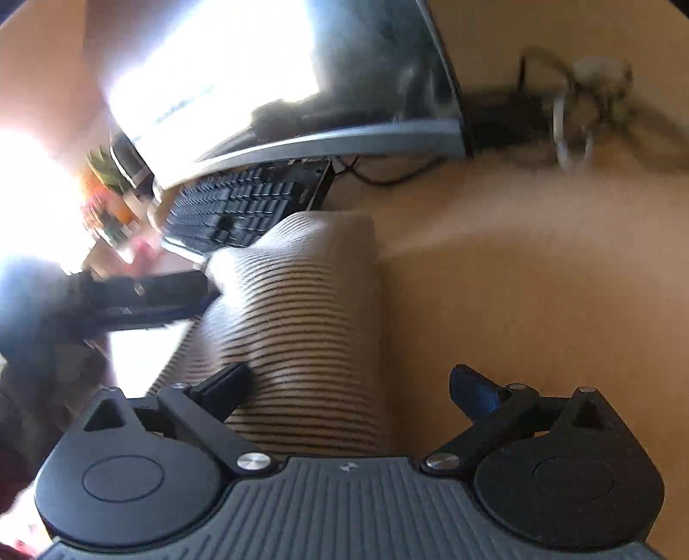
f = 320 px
At what distance from the camera does the surface at 442,111 appear? No need to be exact. Tell me briefly.
Roughly 0.14 meters.
The surface at 607,378 vs the surface at 519,411: is the first one nearer the camera?
no
Of the surface at 239,341 and the surface at 434,433, which sits deeper in the scene? Tell me briefly.
The surface at 434,433 lies farther out.
What's the 3D distance the surface at 519,411 to the surface at 442,111? No need to be exact. Tell me briefly.
approx 0.15 meters
Compute the norm of the vector from the surface at 422,137 to the surface at 607,378. No need to be exact. Tell me briefly.
Around 0.17 meters.
Distance, the surface at 292,400 to the surface at 434,433? No need to be exact. Tell me briefly.
approx 0.09 meters
Tell me which of the surface at 422,137 and the surface at 292,400 sits nearer to the lens. Tell me briefly.
The surface at 292,400 sits closer.
